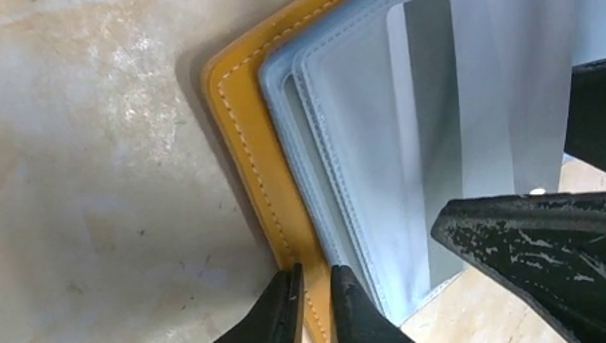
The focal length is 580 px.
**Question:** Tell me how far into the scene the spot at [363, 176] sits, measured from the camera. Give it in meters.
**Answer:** 0.142 meters

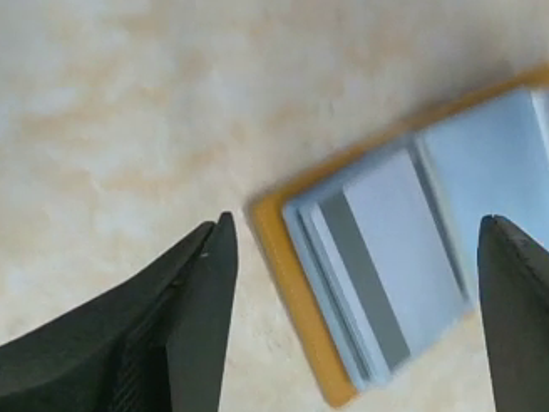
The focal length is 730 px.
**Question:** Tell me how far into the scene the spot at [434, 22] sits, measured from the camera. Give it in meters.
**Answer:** 0.316 meters

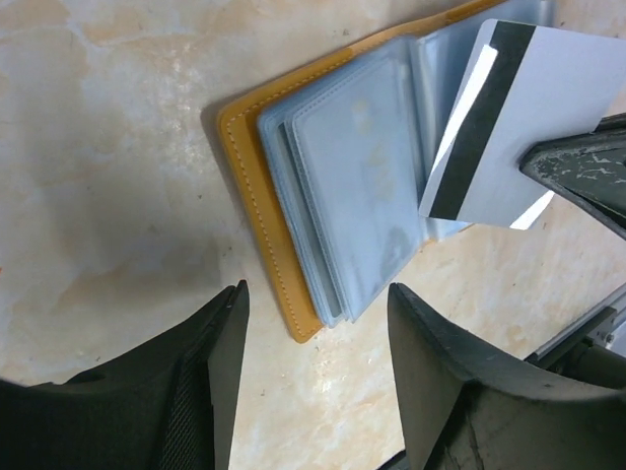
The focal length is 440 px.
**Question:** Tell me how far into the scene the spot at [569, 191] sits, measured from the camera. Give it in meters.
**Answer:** 0.175 meters

